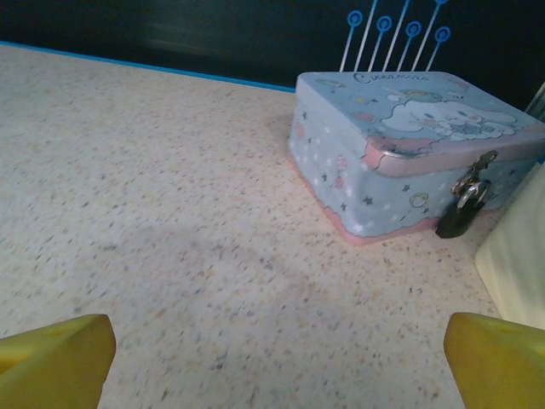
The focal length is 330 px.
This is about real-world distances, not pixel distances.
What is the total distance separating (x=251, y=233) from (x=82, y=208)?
0.393 feet

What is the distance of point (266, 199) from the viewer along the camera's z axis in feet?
0.870

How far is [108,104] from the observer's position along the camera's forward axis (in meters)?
0.341

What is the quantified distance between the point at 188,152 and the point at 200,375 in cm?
19.2

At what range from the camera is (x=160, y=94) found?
37.3 centimetres

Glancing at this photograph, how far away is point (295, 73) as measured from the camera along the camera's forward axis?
1.486 feet

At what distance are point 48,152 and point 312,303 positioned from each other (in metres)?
0.243

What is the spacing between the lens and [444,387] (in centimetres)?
17.4

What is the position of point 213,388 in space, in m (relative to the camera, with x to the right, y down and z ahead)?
(-0.029, 0.086, 0.159)

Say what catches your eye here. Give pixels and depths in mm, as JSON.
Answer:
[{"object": "tin", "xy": [375, 162], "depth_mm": 196}]

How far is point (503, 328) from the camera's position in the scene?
7.9cm

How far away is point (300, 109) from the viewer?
0.889 ft

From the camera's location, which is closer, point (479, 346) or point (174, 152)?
point (479, 346)

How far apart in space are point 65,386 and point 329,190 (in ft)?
0.667

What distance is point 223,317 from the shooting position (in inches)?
7.34

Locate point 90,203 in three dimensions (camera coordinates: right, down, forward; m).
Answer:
(-0.130, -0.003, 0.236)

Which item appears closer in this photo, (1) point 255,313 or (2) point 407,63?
(1) point 255,313

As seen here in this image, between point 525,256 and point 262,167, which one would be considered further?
point 262,167
